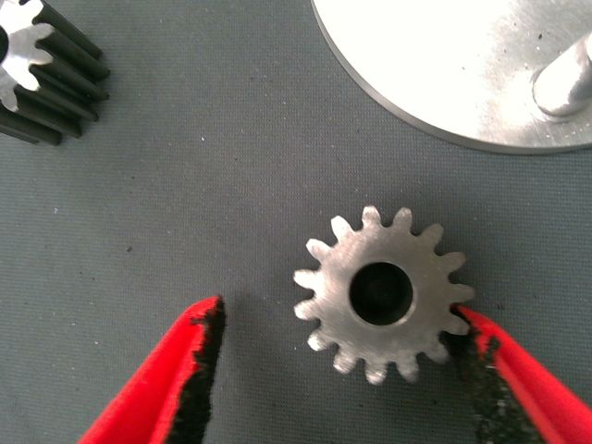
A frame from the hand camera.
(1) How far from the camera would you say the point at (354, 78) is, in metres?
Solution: about 0.109 m
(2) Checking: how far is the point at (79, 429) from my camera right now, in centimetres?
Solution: about 11.3 cm
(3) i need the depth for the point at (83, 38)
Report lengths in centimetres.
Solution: about 11.2 cm
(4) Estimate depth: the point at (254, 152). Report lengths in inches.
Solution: about 4.5 in
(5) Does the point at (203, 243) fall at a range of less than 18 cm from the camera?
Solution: yes
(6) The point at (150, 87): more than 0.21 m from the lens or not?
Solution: no
